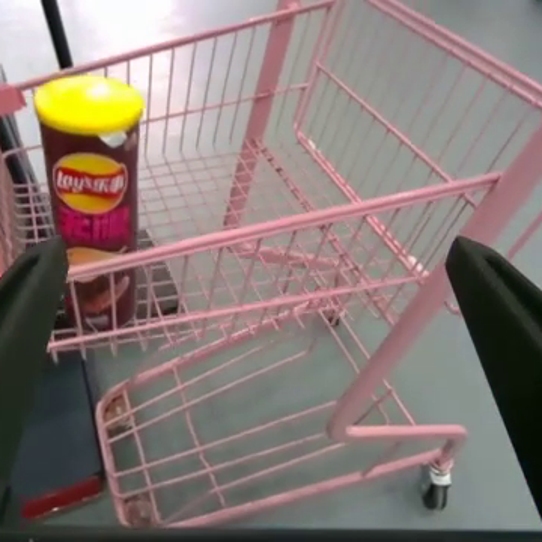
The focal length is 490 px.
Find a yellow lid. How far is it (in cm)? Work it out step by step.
Pixel: (86, 104)
Edges: (35, 105), (143, 105)
Span in the image = 143 - 35 = 108 px
Physical span: about 6.6 cm
Depth = focal length * physical span / span in the image = 490 * 6.6 / 108 = 29.9 cm
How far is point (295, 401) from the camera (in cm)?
101.4
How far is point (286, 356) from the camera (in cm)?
108.2
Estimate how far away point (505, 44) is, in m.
2.361
